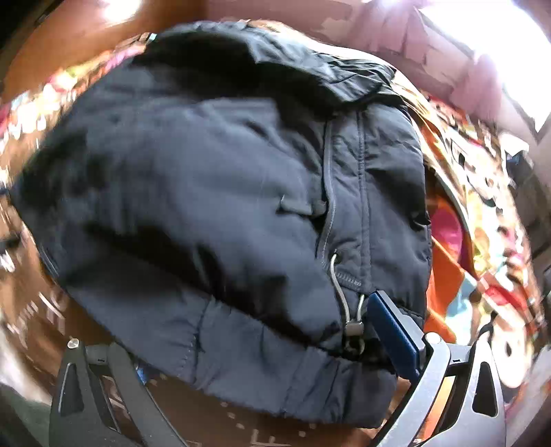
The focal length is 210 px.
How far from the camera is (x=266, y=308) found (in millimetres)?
111

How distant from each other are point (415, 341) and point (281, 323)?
7.1 cm

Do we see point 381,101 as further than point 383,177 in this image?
Yes

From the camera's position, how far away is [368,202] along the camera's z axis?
0.173 metres

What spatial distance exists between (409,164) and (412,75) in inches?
49.08

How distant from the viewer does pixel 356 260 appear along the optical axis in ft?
0.481

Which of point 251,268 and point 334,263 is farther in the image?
point 334,263

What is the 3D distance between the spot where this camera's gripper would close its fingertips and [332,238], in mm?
55

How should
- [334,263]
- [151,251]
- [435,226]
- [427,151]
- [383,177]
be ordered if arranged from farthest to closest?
[427,151]
[435,226]
[383,177]
[334,263]
[151,251]

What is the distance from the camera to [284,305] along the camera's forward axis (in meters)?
0.111

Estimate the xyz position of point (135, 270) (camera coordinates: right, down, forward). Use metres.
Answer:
(-0.079, 0.022, 0.098)

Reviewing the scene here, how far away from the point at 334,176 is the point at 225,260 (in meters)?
0.120

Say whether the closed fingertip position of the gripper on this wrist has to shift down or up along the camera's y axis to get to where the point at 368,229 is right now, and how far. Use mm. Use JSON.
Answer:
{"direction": "up", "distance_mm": 39}

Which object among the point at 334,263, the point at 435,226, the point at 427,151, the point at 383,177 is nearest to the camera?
the point at 334,263

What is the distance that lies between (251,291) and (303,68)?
0.249 m

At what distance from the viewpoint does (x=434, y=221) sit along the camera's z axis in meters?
0.224

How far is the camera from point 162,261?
10.5 cm

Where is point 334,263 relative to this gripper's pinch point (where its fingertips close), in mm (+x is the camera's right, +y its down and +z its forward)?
(39, -15, 13)

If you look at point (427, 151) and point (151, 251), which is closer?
point (151, 251)

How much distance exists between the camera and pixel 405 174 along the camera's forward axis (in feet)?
0.595

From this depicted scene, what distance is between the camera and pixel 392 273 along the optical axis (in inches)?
5.53

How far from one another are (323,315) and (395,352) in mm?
50

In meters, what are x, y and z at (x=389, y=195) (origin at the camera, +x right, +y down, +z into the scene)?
(0.106, -0.035, 0.178)

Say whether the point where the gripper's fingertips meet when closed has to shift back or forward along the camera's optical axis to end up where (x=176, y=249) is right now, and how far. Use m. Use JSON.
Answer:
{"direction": "back", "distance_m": 0.025}

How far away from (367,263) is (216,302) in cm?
10.8

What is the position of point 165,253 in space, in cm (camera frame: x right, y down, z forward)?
(-6.0, 1.2, 10.4)

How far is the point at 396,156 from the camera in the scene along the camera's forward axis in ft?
0.632
